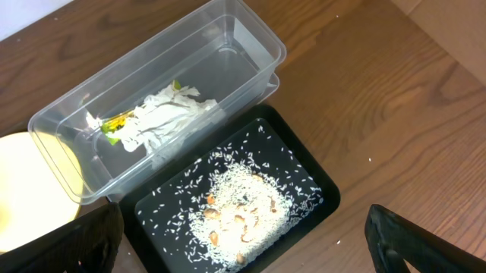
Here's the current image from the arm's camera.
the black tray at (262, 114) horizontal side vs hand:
right
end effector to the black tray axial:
31.3 centimetres
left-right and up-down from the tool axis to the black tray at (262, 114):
right 3.3 centimetres, then down 6.7 centimetres
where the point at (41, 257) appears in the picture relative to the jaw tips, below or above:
below
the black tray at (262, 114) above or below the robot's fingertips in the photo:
above
